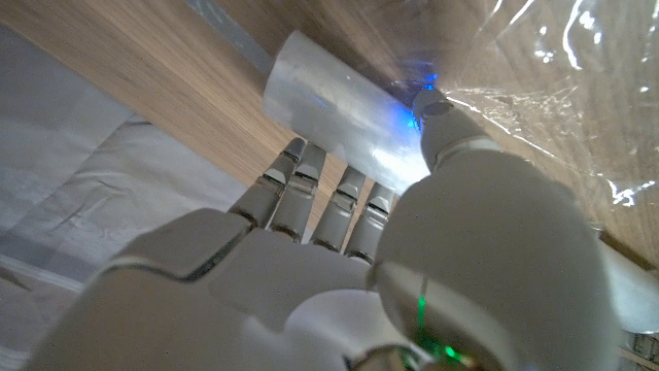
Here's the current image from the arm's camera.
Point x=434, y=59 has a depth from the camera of 111 mm.
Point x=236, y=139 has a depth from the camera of 264 mm.
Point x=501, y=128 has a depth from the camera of 127 mm.
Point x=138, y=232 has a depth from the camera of 298 mm.
